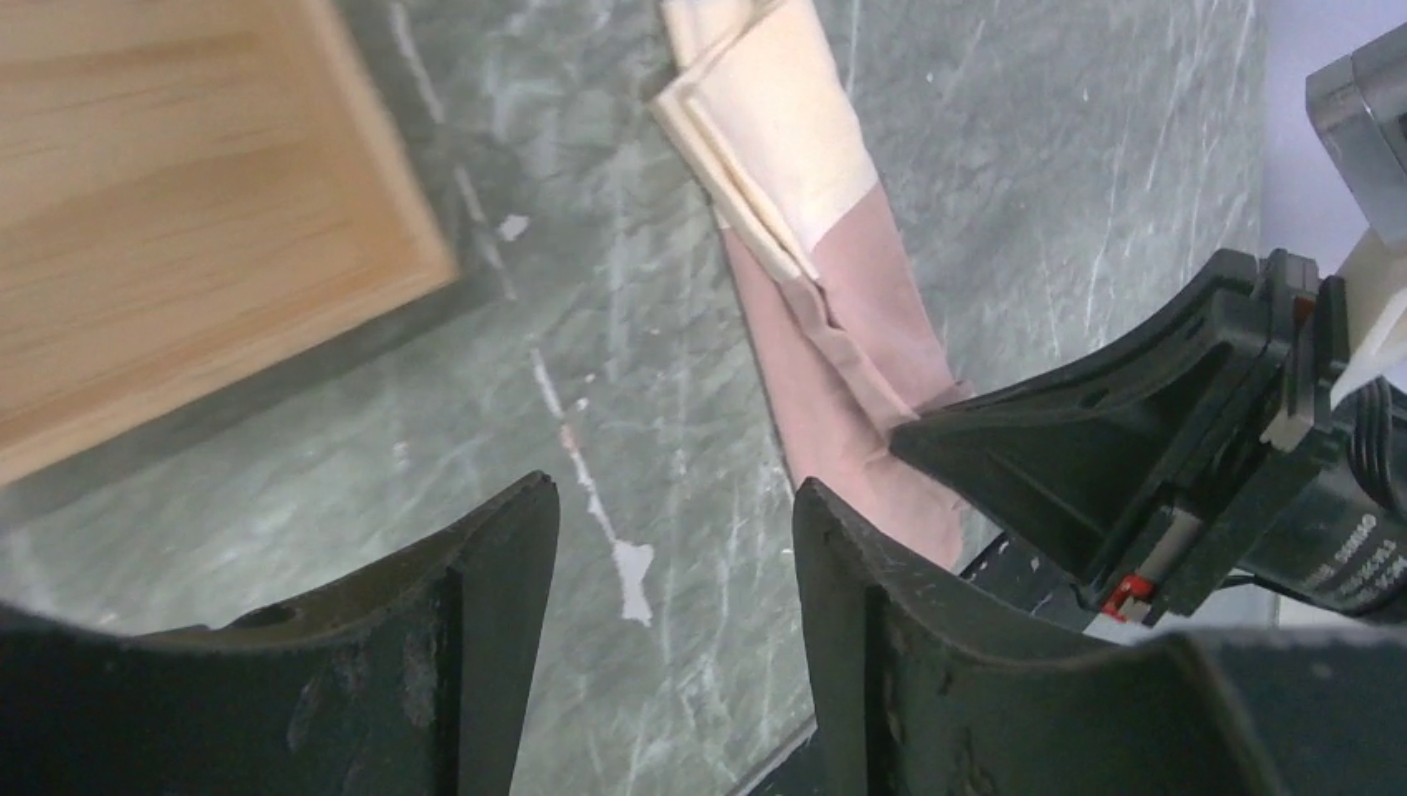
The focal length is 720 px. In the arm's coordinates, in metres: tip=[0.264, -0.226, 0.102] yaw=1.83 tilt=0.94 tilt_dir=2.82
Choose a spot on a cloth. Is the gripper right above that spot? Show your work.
Cloth: pixel (754, 115)
Where the gripper would land: (503, 420)
Gap right in the picture ≈ 0.087 m
Gap up in the picture ≈ 0.101 m
Picture right, in the arm's axes = (cos(yaw), sin(yaw)) = (cos(1.83), sin(1.83)) = (-0.256, 0.967)
Picture up, in the arm's axes = (-sin(yaw), cos(yaw)) = (-0.967, -0.256)
Move = gap right · picture right + gap up · picture up = 0.087 · (-0.256, 0.967) + 0.101 · (-0.967, -0.256) = (-0.120, 0.058) m
New position = tip + move = (0.264, -0.226) + (-0.120, 0.058) = (0.144, -0.168) m
Length of the move = √((-0.120)² + 0.058²) = 0.133 m
Lined up (within 0.02 m)? 0.133 ≥ 0.02, so no
